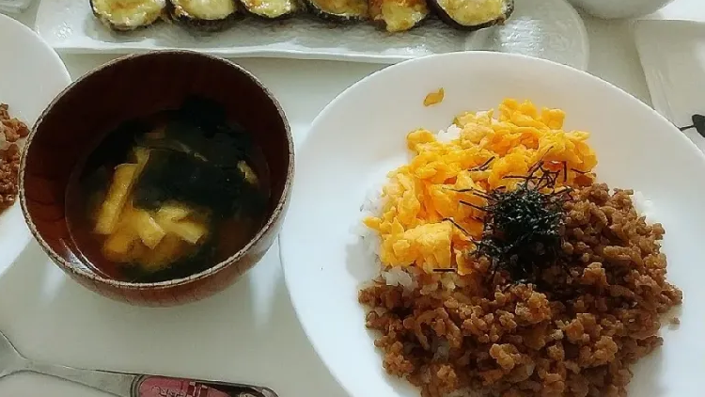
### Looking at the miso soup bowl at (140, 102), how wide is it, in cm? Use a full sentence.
The estimated width of the miso soup bowl at (140, 102) is 11.4 centimetres.

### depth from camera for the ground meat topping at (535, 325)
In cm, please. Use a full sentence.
In this image, the depth of the ground meat topping at (535, 325) is roughly 40.1 centimetres.

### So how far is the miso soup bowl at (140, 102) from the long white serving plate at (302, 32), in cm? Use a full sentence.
The miso soup bowl at (140, 102) and the long white serving plate at (302, 32) sit about 13.3 centimetres from each other.

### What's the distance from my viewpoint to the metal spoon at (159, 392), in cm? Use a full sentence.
Seen from the camera, the metal spoon at (159, 392) lies at a depth of 41.2 centimetres.

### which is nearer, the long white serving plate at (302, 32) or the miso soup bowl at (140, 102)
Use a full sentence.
Out of the long white serving plate at (302, 32) and the miso soup bowl at (140, 102), closest to the camera is the miso soup bowl.

